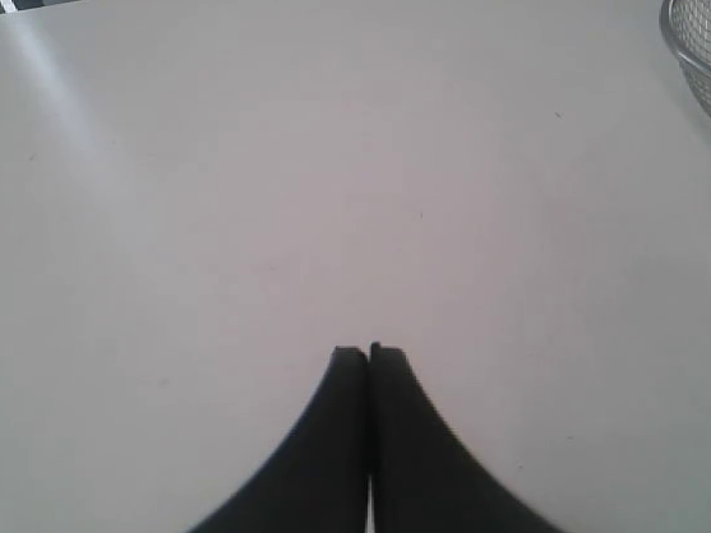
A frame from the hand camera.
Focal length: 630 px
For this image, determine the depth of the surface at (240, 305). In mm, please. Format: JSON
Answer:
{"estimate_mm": 321}
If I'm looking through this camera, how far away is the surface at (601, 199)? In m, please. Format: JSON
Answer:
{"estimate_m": 0.338}
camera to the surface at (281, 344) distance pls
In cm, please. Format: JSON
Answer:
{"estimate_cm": 30.0}
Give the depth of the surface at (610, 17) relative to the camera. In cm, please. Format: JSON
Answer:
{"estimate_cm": 47.5}
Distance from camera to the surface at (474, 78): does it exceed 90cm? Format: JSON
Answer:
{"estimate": false}
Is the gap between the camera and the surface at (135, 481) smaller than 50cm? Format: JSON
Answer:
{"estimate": true}
